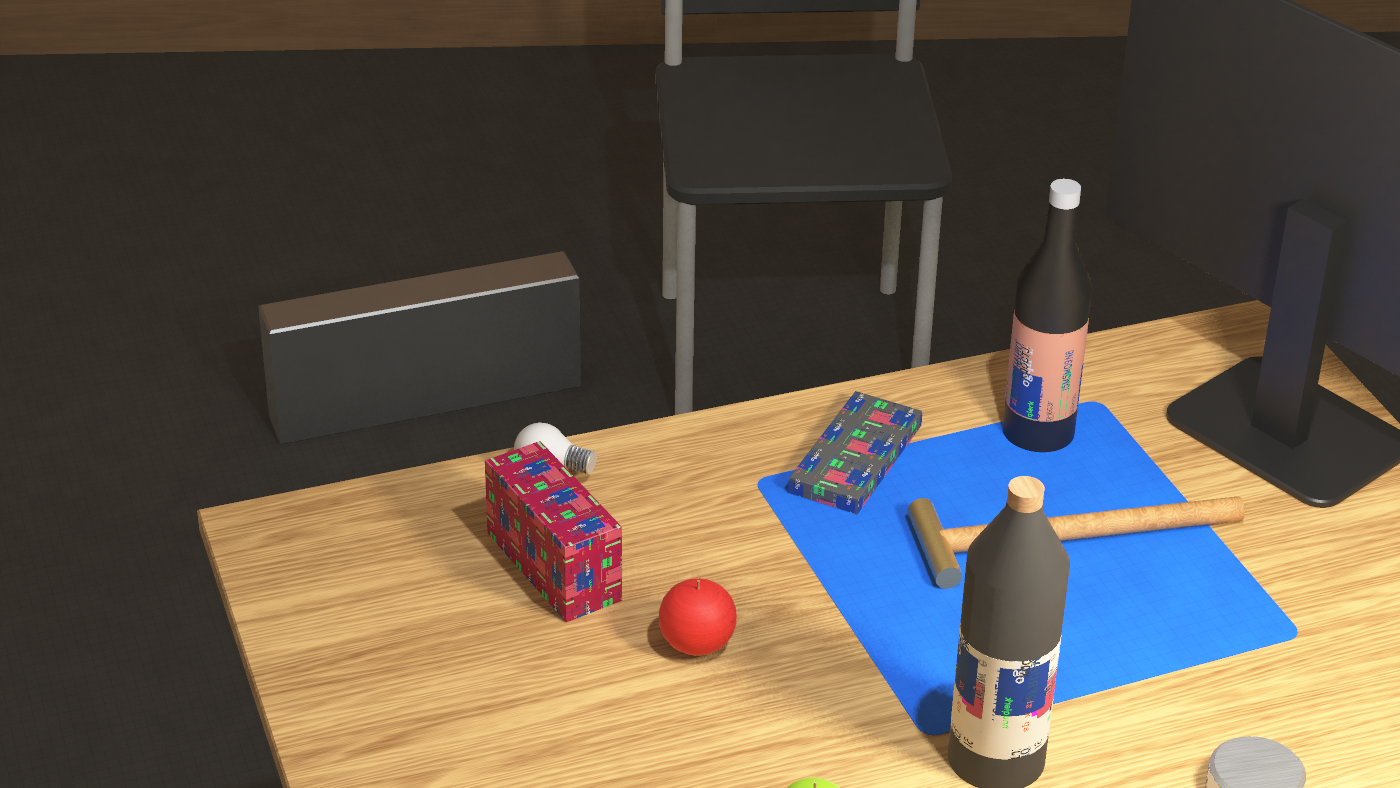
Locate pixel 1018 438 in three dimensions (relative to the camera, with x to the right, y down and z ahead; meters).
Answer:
(0.332, 0.046, 2.810)

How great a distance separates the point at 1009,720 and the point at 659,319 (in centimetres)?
232.9

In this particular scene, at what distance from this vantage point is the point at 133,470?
4258 millimetres

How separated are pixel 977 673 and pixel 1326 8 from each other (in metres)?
3.440

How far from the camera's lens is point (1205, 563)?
266.7 cm

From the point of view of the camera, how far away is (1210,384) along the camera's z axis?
289.6 cm

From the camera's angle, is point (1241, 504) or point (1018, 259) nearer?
point (1241, 504)

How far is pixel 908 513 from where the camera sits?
2.705 m

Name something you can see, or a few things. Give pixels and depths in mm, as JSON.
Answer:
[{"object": "bottle", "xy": [1009, 644], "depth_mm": 2303}]

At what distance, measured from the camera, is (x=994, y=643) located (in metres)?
2.308

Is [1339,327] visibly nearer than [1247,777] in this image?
No

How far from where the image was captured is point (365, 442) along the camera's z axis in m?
4.326

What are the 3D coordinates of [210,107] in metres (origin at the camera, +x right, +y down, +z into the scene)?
(-0.939, -0.550, 5.175)

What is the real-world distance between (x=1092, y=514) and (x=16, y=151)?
9.628ft

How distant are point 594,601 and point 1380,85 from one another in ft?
2.940

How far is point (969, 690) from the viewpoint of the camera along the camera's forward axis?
2.356 m

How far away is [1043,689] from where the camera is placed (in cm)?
234.7
